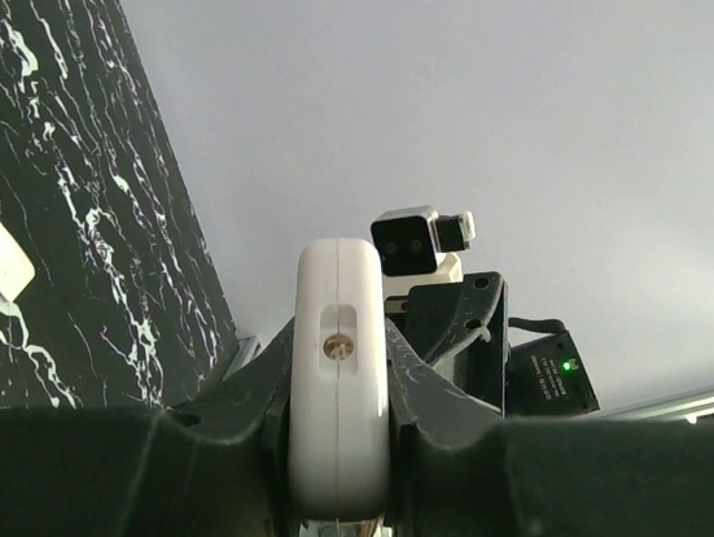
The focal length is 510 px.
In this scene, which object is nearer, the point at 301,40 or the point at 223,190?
the point at 301,40

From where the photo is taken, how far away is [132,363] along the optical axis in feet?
1.42

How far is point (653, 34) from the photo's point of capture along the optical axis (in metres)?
0.70

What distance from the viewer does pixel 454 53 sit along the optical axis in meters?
0.71

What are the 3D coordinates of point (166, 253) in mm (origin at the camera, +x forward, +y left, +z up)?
(561, 214, 17)

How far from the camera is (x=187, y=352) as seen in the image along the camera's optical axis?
0.54 metres

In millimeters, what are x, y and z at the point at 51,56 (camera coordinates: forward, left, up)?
(430, 267, 185)

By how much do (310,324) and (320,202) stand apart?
2.228 feet

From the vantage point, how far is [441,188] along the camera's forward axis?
0.75m

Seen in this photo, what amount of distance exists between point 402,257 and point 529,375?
11.4cm

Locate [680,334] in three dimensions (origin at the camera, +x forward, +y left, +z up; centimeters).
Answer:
(81.5, -52.0, -10.5)

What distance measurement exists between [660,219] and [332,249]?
816 mm

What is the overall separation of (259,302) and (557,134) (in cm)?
51.3

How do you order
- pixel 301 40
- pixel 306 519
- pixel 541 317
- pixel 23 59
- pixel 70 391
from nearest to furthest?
pixel 306 519 → pixel 70 391 → pixel 23 59 → pixel 301 40 → pixel 541 317

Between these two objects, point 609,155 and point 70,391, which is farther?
point 609,155

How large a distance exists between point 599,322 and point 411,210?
59.8 cm

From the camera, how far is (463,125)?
0.73 meters

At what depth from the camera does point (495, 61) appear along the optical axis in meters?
0.71

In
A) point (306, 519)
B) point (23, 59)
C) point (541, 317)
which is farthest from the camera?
point (541, 317)

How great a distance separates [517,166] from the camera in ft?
2.45

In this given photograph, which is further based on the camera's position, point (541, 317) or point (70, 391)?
point (541, 317)

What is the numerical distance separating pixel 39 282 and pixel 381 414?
34.2 centimetres

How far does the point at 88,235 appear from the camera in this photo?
0.42m
